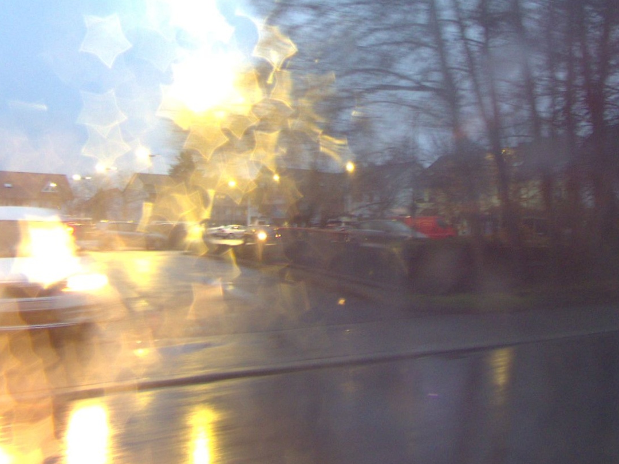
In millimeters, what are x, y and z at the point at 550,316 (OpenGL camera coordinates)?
(3985, -1350, -9385)

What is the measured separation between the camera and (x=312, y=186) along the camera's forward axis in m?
17.3

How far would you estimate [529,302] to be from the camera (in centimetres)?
1071

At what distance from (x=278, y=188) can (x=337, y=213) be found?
3.56 m

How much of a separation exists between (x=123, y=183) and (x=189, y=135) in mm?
30565

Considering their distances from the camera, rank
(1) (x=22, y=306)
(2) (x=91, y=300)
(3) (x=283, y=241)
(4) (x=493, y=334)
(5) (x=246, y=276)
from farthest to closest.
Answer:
1. (3) (x=283, y=241)
2. (5) (x=246, y=276)
3. (4) (x=493, y=334)
4. (2) (x=91, y=300)
5. (1) (x=22, y=306)

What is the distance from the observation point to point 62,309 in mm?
6970

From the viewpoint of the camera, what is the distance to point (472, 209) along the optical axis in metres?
14.2

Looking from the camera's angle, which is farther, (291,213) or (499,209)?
(291,213)

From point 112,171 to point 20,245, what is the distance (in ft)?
131

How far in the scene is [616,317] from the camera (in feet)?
31.3

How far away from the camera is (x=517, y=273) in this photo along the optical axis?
13.8m

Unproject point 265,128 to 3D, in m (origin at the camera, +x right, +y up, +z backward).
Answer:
(-1.34, 3.03, -17.12)

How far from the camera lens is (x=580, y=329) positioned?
874 cm

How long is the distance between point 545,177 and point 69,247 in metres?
11.4

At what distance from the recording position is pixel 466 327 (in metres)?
8.49

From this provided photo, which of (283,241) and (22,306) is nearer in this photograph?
(22,306)

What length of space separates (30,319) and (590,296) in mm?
10116

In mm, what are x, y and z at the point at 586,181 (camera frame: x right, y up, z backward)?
(8077, 1426, -16535)

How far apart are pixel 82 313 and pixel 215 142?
999 cm

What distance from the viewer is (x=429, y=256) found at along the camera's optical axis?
19128mm

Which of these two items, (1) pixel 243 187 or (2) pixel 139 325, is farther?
(1) pixel 243 187

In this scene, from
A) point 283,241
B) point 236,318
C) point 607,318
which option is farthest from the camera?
point 283,241
